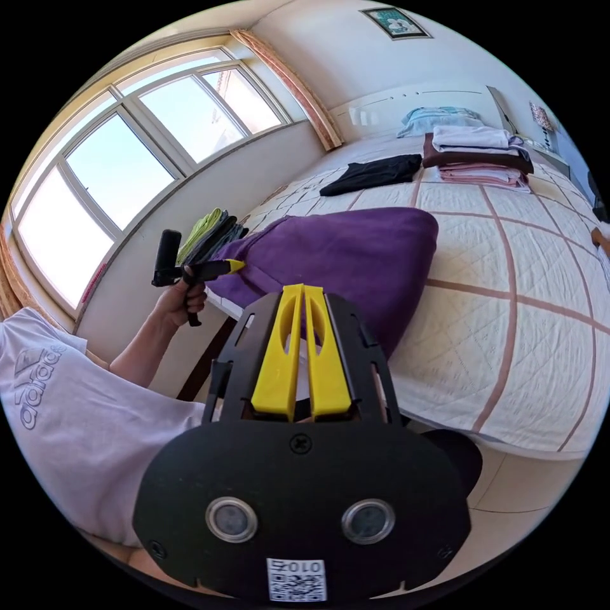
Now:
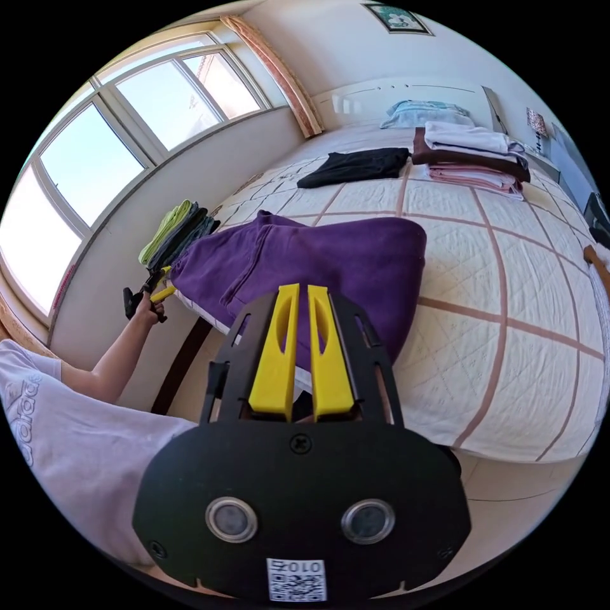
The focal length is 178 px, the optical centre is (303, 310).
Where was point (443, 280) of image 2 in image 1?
[453, 264]
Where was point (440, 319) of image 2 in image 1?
[451, 297]
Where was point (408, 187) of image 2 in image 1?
[421, 189]
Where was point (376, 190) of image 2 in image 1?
[391, 194]
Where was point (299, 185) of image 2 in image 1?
[321, 193]
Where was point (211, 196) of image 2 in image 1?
[240, 206]
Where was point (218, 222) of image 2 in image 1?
[247, 230]
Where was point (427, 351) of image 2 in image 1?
[439, 326]
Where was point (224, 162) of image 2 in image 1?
[251, 175]
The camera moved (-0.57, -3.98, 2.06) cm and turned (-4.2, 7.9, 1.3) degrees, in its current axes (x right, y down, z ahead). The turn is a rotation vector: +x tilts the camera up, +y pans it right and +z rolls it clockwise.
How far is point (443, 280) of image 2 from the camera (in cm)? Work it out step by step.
Match in image 1: (453, 264)
Lens distortion: too large to triangulate
Depth by eye ≈ 17.3 cm
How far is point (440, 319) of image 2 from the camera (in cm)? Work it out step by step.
Match in image 1: (451, 297)
Lens distortion: too large to triangulate
Depth by eye ≈ 15.8 cm
